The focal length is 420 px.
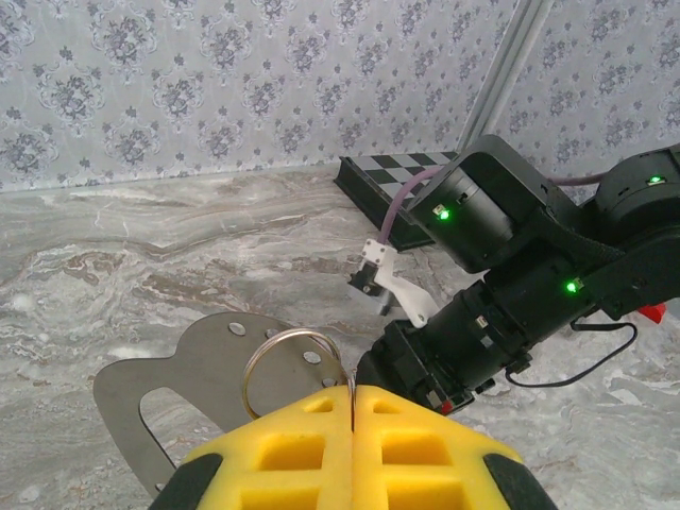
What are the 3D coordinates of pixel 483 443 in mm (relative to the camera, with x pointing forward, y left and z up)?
(66, -22, -30)

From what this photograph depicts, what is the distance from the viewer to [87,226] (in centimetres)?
45.6

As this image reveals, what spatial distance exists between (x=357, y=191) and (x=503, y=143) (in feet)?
1.206

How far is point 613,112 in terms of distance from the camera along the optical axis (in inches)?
26.99

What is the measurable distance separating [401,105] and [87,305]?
1.940 feet

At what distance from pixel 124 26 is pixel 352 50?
0.310 metres

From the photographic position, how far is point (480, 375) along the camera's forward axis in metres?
0.273

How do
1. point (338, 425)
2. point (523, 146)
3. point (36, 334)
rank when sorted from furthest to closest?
point (523, 146), point (36, 334), point (338, 425)

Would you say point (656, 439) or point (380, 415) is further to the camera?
point (656, 439)

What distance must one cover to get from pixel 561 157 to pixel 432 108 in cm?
25.6

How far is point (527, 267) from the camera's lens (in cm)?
25.0

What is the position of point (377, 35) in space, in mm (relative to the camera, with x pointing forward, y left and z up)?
(632, -50, 335)

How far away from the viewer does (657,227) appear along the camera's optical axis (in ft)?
0.672

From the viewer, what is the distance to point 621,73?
667 mm

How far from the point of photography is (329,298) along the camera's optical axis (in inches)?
18.18

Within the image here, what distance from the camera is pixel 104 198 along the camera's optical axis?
49.8 cm

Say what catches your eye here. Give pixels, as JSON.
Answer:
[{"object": "flat grey metal plate", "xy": [160, 394]}, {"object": "thin silver-grey wire keyring", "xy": [292, 368]}]
